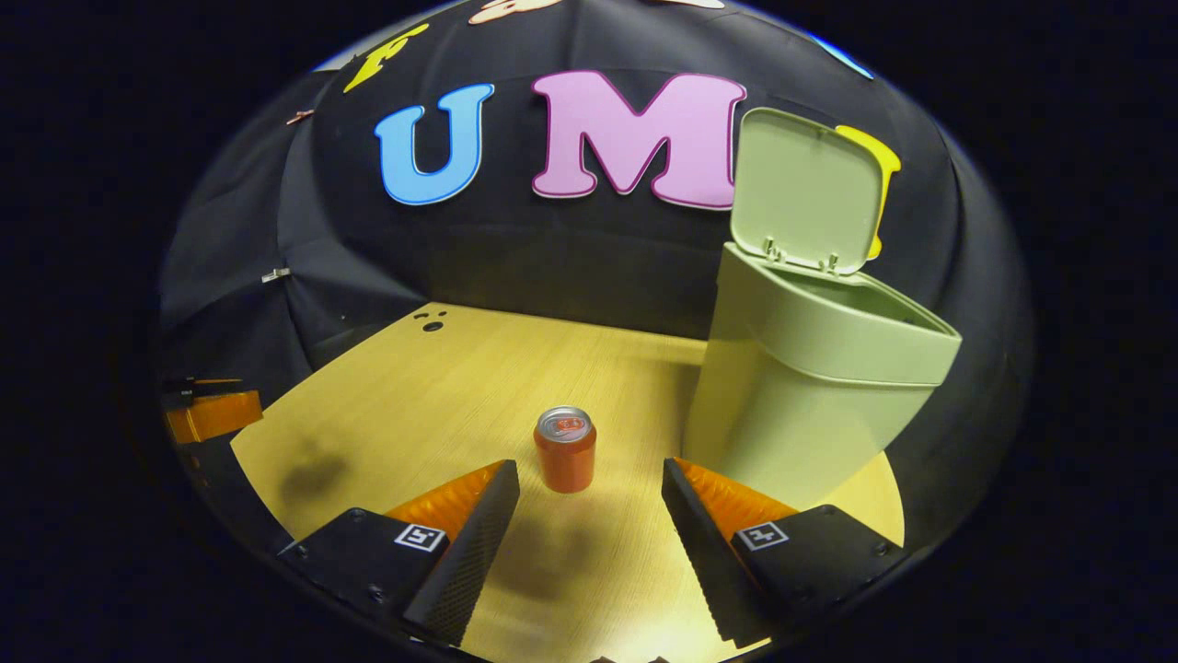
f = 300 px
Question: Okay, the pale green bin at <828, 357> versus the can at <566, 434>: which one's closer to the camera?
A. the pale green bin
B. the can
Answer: A. the pale green bin

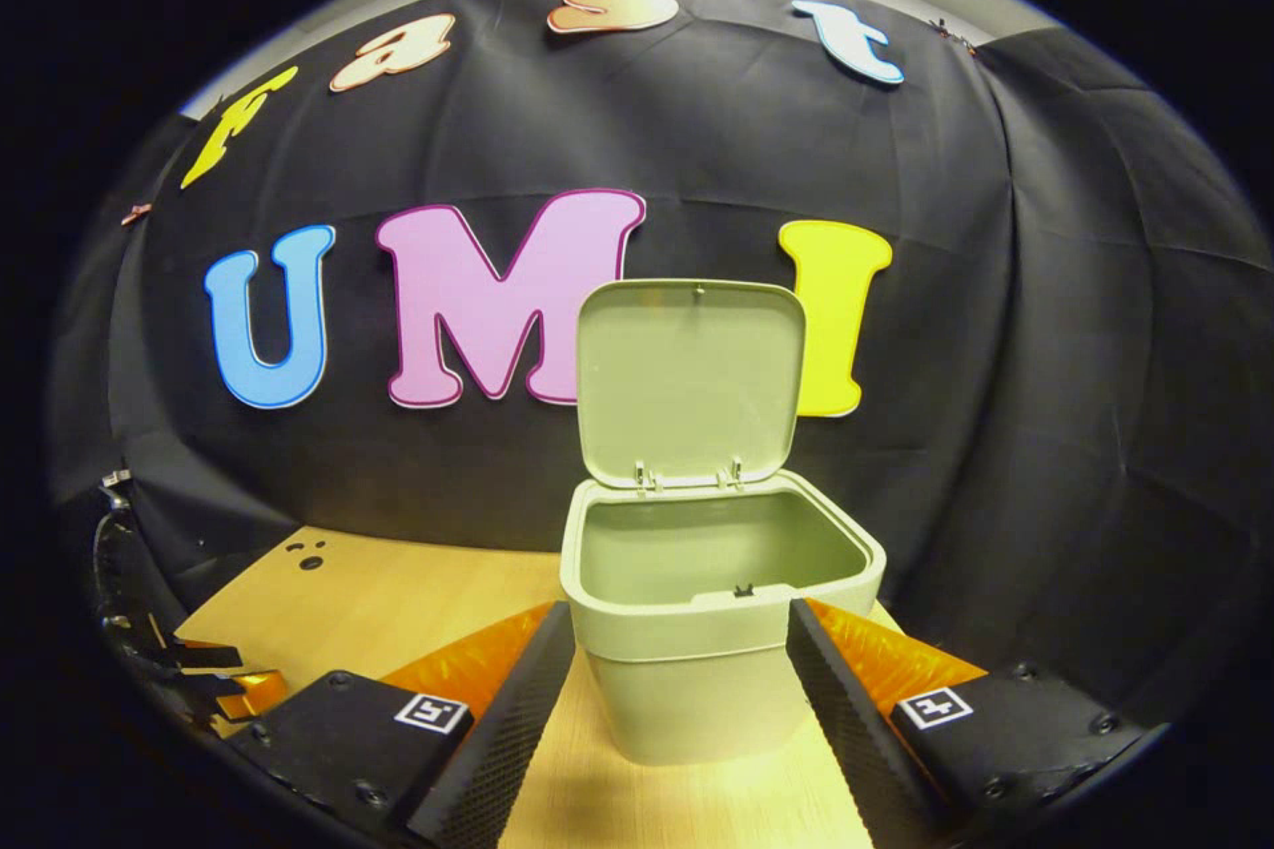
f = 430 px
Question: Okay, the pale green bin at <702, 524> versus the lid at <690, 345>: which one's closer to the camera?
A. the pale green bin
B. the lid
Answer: B. the lid

